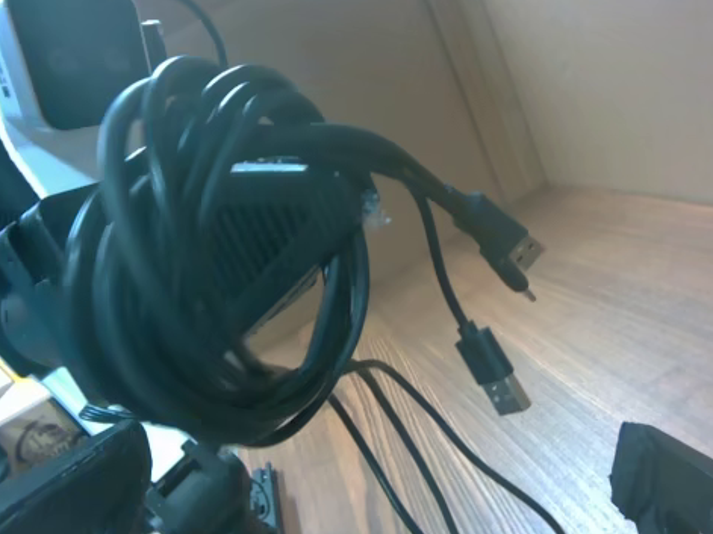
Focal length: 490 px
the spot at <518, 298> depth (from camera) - 735 mm
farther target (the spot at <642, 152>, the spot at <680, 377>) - the spot at <642, 152>
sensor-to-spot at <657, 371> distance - 490 mm
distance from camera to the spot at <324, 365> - 133 mm
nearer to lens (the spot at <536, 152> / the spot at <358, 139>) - the spot at <358, 139>
